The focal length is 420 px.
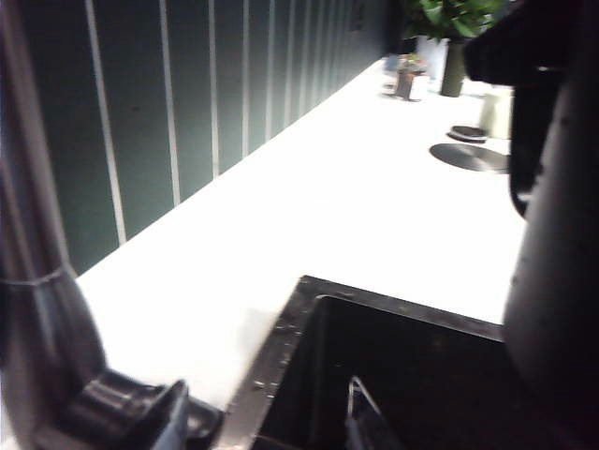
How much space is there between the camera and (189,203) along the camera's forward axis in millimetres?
422

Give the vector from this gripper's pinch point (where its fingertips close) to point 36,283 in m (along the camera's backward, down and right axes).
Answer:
(-0.060, -0.017, -0.089)

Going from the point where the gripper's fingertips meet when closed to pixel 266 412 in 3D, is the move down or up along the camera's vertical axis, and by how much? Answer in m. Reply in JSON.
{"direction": "down", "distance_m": 0.083}

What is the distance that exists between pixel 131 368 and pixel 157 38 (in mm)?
247

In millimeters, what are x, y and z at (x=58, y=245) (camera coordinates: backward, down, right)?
(-158, 7, -92)

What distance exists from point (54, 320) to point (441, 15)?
156.6 cm

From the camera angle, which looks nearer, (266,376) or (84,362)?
(84,362)

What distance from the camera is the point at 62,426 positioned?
17.3 cm

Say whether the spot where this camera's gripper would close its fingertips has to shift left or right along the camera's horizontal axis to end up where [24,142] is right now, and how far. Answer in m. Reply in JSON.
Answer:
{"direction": "left", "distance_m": 0.080}

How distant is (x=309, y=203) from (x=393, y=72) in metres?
1.166

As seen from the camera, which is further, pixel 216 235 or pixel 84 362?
pixel 216 235

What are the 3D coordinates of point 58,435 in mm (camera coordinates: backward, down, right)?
(-172, 85, -101)

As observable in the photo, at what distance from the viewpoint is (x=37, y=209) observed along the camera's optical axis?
0.146 metres

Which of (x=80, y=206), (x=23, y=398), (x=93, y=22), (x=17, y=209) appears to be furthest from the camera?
(x=80, y=206)

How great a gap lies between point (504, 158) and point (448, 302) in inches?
20.60

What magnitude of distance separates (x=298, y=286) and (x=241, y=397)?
0.433 ft

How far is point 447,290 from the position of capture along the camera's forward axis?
1.406 ft

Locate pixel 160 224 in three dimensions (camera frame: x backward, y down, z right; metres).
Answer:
(-0.379, -0.002, -0.131)

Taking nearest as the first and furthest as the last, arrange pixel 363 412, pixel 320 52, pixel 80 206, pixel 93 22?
pixel 363 412
pixel 93 22
pixel 80 206
pixel 320 52

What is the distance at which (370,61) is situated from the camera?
139.9cm

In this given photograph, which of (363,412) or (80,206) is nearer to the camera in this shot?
(363,412)

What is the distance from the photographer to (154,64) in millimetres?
331

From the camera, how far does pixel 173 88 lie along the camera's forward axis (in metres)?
0.360

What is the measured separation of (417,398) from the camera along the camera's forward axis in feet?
1.327

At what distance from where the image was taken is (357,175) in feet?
2.248

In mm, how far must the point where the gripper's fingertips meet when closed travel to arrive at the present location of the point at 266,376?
223

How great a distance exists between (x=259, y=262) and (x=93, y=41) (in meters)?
0.247
